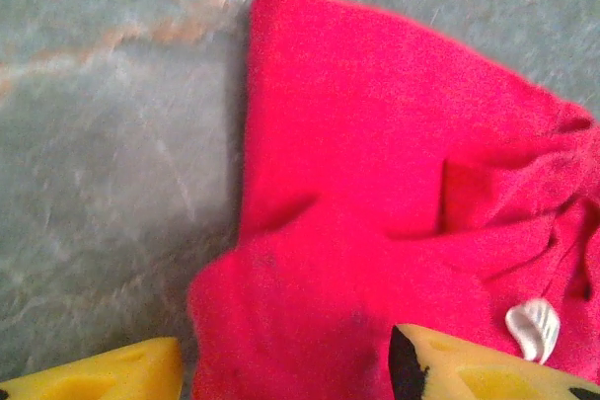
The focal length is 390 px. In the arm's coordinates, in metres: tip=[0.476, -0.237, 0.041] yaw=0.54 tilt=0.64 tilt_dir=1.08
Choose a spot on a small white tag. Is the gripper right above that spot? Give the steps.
Small white tag: pixel (531, 328)
Spot straight below the gripper: (284, 345)
Gap right in the image ≈ 0.087 m
Gap up in the image ≈ -0.014 m (as if seen from straight overhead; perspective puts the point's pixel above the landing spot)
Image right, in the arm's axes = (cos(yaw), sin(yaw)) = (cos(0.54), sin(0.54)) = (0.858, 0.514)
Image up, in the arm's axes = (-sin(yaw), cos(yaw)) = (-0.514, 0.858)
Move = gap right × image right + gap up × image up = 0.087 × (0.858, 0.514) + (-0.014) × (-0.514, 0.858) = (0.082, 0.033) m
Target = tip + move = (0.476, -0.237) + (0.082, 0.033) = (0.558, -0.204) m
Length of the move = √(0.082² + 0.033²) = 0.088 m
Lined up (within 0.02 m)? 0.088 ≥ 0.02, so no
